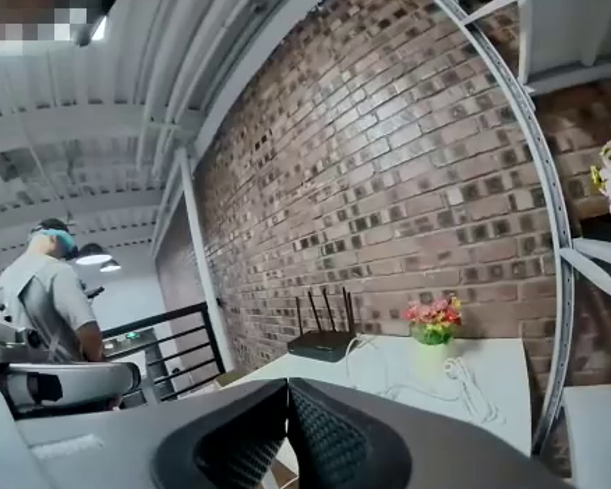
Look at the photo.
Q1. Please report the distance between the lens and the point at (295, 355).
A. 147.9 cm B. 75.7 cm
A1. B

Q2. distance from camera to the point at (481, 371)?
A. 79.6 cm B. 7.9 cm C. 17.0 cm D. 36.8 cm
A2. D

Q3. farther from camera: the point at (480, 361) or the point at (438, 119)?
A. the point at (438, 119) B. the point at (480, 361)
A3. A

